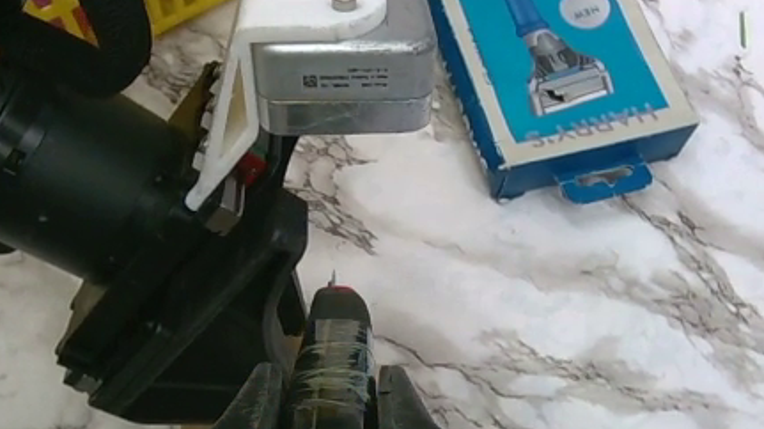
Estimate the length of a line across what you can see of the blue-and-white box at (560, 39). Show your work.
Real size ≈ 12.0 cm
Edges: (452, 79), (640, 10)
Apparent size = √((640 − 452)² + (79 − 10)²) = 200 px
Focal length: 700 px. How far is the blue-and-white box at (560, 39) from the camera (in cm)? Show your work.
Distance = focal length × real size / apparent size = 700 × 12.0 / 200 = 42.0 cm
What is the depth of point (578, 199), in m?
0.376
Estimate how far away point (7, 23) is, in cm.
16.6
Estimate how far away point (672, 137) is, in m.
0.385
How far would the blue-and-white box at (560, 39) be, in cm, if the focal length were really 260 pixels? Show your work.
Distance = focal length × real size / apparent size = 260 × 12.0 / 200 = 15.6 cm
